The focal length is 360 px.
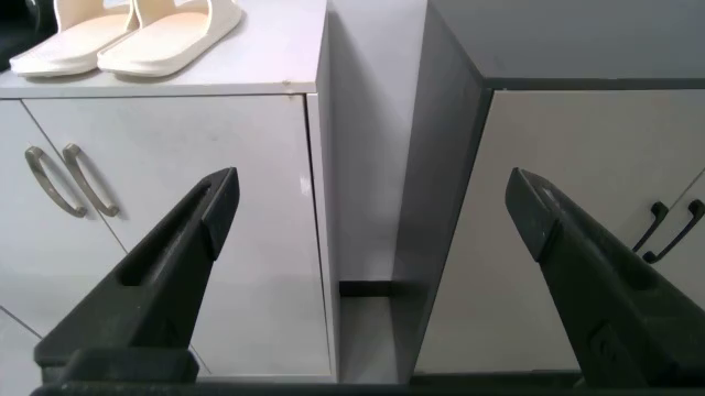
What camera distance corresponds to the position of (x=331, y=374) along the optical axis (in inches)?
37.97

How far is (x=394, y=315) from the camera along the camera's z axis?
1043 mm
